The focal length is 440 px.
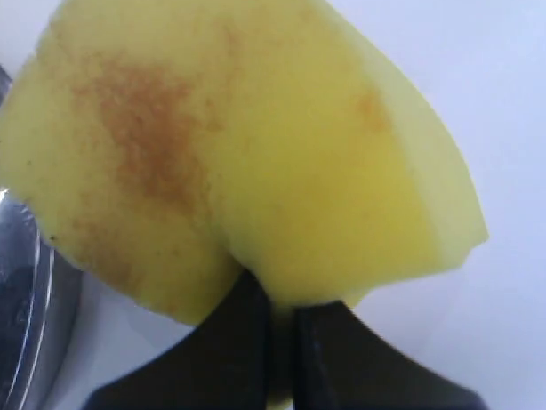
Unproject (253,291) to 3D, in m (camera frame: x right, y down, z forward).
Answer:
(-0.004, 0.019, 0.096)

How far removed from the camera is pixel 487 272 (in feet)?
0.505

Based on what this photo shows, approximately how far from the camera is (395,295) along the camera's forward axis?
0.541ft

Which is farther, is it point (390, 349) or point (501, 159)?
point (501, 159)

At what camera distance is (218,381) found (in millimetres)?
60

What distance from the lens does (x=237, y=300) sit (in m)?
0.092

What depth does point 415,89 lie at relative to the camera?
0.166 meters

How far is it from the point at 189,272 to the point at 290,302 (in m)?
0.031

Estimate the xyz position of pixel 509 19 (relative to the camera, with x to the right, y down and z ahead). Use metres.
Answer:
(0.087, -0.068, 0.160)

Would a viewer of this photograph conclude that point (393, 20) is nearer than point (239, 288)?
No

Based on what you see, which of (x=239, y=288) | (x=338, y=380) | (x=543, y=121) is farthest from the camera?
(x=543, y=121)

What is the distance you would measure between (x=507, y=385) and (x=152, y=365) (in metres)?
0.131

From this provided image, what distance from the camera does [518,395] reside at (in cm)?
14.7

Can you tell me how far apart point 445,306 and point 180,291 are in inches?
3.78

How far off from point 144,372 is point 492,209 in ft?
0.441

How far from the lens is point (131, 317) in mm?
206

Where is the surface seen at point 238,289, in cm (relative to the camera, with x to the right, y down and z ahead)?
(-0.7, 1.8, 9.7)

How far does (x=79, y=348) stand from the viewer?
8.44 inches

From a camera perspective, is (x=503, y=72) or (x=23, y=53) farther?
(x=23, y=53)

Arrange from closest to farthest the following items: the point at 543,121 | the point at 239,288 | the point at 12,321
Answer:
the point at 239,288
the point at 543,121
the point at 12,321

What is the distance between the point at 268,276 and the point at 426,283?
81 mm

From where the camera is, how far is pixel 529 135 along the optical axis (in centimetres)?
15.4

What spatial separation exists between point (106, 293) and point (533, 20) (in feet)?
0.696
